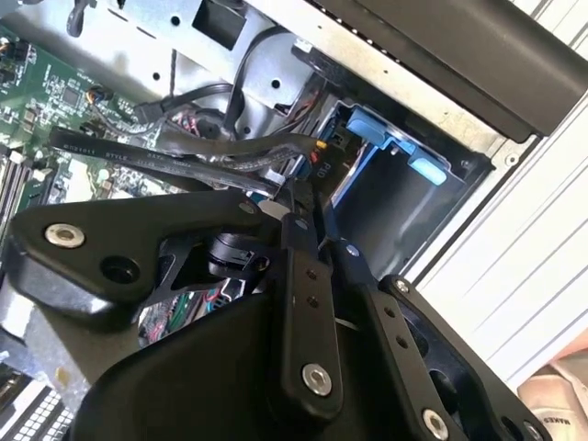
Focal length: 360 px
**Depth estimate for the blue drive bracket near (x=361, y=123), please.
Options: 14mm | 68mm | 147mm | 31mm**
147mm

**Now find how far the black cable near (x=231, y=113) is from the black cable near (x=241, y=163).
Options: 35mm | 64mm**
64mm

